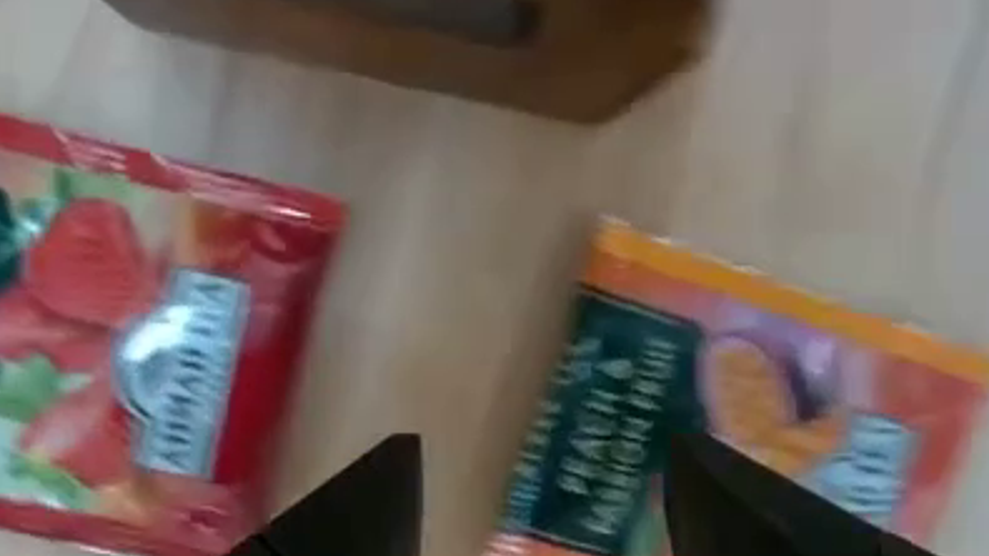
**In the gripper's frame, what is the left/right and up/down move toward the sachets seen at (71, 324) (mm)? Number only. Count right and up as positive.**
-74, 13

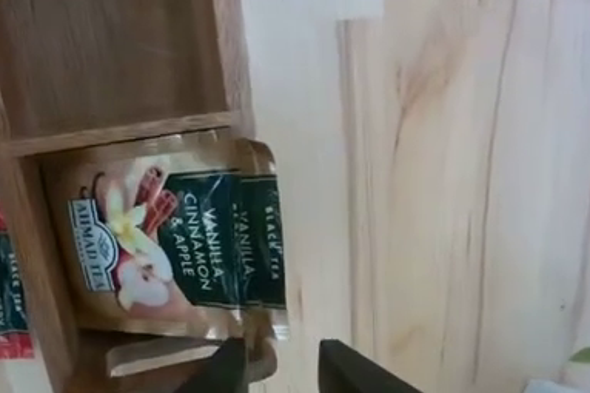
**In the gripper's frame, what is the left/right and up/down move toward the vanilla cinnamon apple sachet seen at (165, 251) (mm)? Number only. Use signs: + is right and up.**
-33, 6

